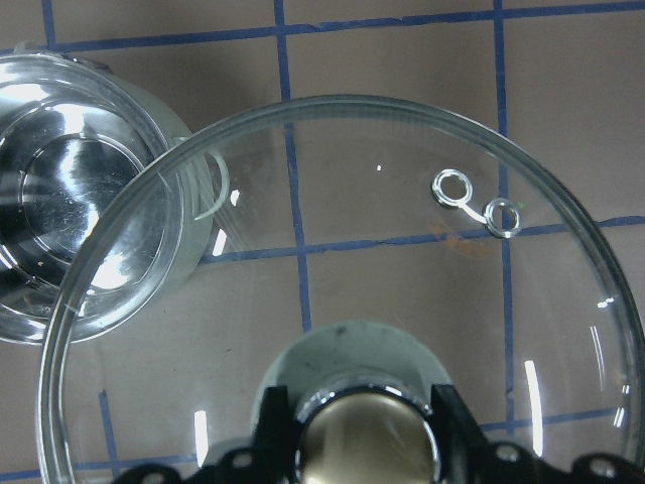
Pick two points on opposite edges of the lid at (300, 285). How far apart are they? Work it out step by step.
Real size ≈ 22.1 cm
Edge pixels: (61, 292), (623, 277)
Size in the image = sqrt((623 - 61)^2 + (292 - 277)^2) = 562 px
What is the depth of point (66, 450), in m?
0.183
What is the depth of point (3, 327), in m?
0.399
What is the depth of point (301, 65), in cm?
50.5
